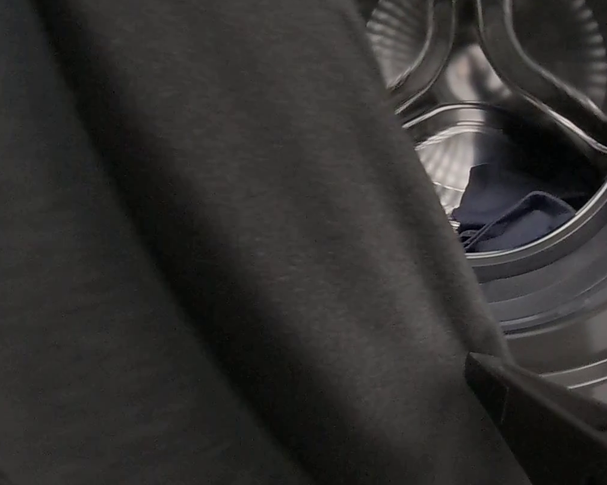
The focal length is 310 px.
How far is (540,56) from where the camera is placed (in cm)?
28.7

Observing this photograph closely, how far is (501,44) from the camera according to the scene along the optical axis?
0.300 metres

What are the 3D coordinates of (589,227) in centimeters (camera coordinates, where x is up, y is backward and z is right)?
(0.4, -17.1, 20.1)

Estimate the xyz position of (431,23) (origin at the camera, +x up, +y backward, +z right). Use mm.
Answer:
(293, -340, 174)

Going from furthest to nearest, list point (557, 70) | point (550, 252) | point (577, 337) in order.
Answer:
point (557, 70) → point (550, 252) → point (577, 337)

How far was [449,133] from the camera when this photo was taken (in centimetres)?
41.7

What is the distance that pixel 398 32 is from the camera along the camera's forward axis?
37.7cm

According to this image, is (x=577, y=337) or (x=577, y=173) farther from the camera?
(x=577, y=173)

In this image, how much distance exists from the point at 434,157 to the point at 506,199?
188mm

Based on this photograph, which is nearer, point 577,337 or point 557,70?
point 577,337

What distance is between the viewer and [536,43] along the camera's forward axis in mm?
284

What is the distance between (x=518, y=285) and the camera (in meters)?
0.197

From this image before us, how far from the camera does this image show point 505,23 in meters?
0.285

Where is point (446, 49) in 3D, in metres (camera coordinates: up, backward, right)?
(0.254, -0.344, 0.192)

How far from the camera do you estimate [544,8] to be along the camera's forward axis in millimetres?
264

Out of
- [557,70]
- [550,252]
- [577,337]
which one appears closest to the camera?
[577,337]

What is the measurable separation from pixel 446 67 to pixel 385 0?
0.467 ft

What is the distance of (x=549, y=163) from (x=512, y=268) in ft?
0.802

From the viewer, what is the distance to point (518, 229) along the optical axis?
24.6 centimetres

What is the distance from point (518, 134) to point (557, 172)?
7.6 centimetres

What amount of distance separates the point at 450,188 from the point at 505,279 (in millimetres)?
259

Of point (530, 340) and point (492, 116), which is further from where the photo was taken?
point (492, 116)

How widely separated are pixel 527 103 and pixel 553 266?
269mm
